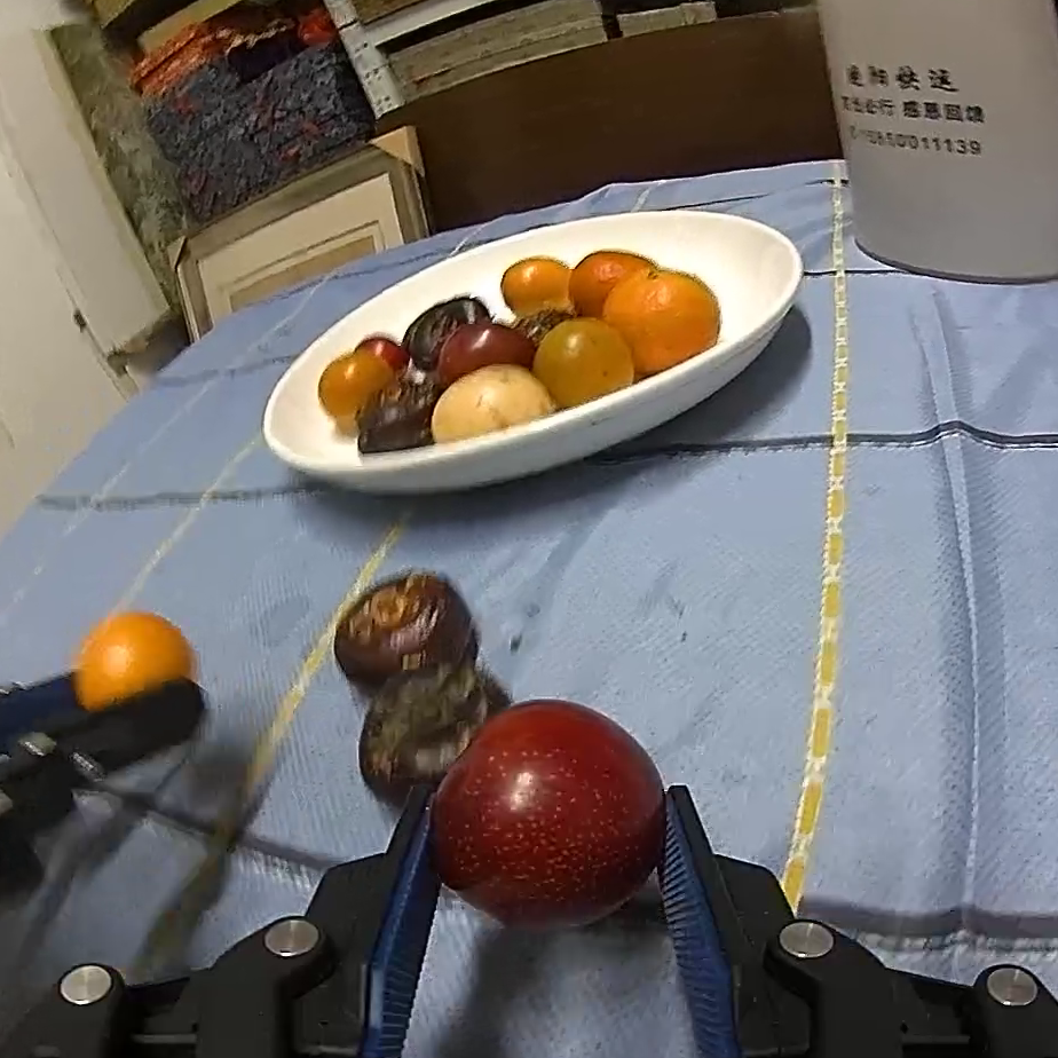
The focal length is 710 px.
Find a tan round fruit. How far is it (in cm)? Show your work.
Location: (492, 397)
Opposite edges: (433, 415), (541, 384)
Size in pixels = sqrt((541 - 433)^2 + (415 - 384)^2) = 112 px
Real size: about 3.9 cm
Distance from the camera = focal length * real size / size in pixels = 710 * 3.9 / 112 = 24.7 cm
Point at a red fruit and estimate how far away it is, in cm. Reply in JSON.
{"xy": [550, 806], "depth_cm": 10.6}
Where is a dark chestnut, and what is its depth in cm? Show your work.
Location: (410, 620)
Opposite edges: (335, 640), (467, 608)
Size in pixels = sqrt((467 - 335)^2 + (640 - 608)^2) = 136 px
Real size: about 4.0 cm
Distance from the camera = focal length * real size / size in pixels = 710 * 4.0 / 136 = 20.9 cm
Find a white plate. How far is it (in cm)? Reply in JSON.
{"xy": [748, 263], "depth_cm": 29.1}
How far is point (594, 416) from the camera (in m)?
0.209
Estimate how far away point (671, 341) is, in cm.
24.5
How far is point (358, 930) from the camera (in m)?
0.082
